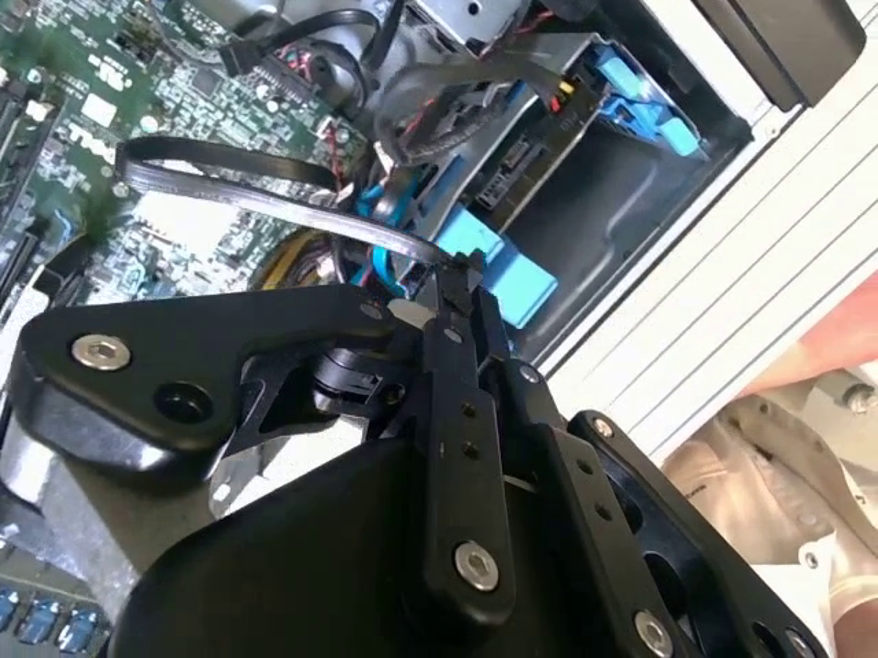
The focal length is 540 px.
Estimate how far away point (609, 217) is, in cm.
24.4
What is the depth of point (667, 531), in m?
0.096
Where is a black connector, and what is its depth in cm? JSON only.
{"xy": [242, 55], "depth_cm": 26.2}
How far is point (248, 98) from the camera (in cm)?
29.0
